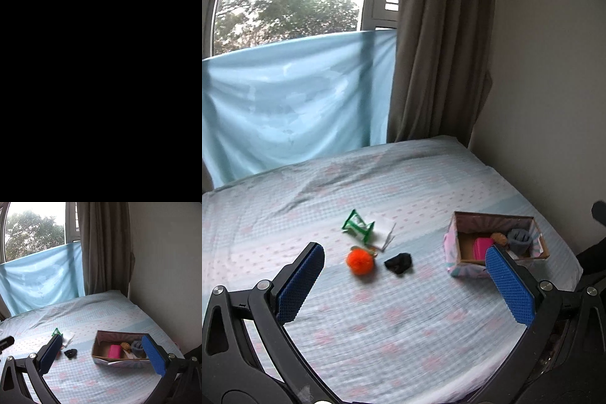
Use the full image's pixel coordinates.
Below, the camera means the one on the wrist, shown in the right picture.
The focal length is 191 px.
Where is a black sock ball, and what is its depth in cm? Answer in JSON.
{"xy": [399, 262], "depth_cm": 52.7}
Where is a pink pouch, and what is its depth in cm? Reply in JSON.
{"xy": [482, 248], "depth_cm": 55.5}
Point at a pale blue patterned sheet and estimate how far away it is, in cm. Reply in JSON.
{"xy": [374, 316], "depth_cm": 42.2}
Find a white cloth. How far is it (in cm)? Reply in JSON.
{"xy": [385, 231], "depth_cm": 62.8}
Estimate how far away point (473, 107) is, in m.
1.02
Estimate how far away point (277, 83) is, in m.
0.62
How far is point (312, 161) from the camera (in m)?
0.81
